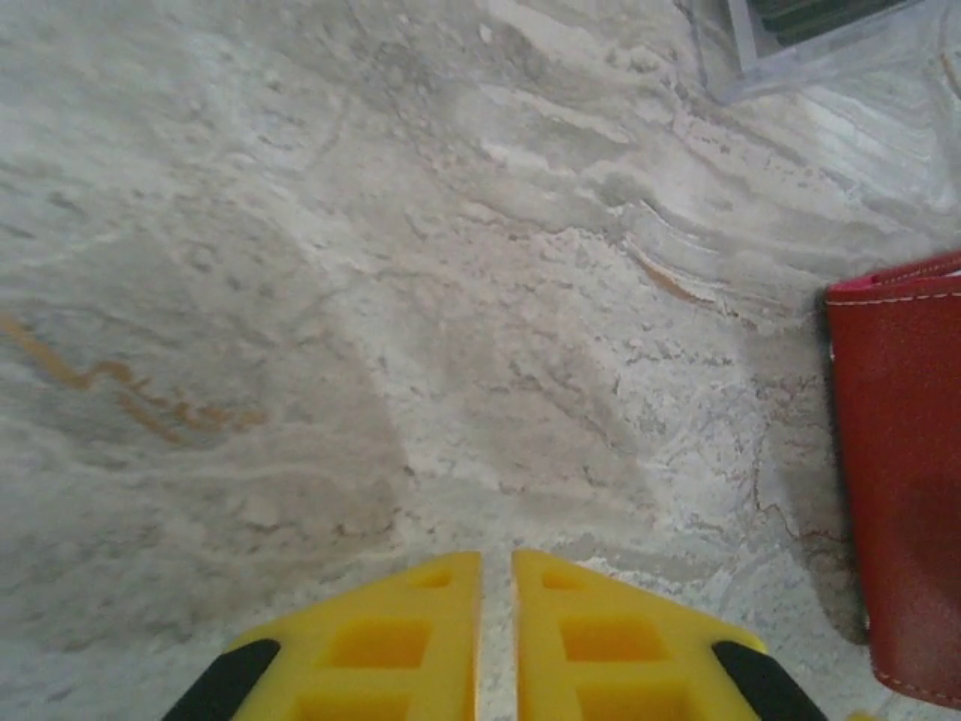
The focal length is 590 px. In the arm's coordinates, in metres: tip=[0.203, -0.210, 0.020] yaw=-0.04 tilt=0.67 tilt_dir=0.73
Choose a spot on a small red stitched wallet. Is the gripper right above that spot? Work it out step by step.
Small red stitched wallet: at (901, 481)
Where the gripper would land: (466, 564)
Error right in the picture ≈ 0.105 m
Error up in the picture ≈ 0.007 m
Picture right, in the arm's axes = (cos(yaw), sin(yaw)) = (cos(-0.04), sin(-0.04)) = (0.999, -0.040)
Picture up, in the arm's axes = (-sin(yaw), cos(yaw)) = (0.040, 0.999)
Move = error right × picture right + error up × picture up = 0.105 × (0.999, -0.040) + 0.007 × (0.040, 0.999) = (0.105, 0.003) m
New position = tip + move = (0.203, -0.210) + (0.105, 0.003) = (0.308, -0.207) m
Length of the move = √(0.105² + 0.003²) = 0.105 m
Lined up (within 0.02 m)? 0.105 ≥ 0.02, so no
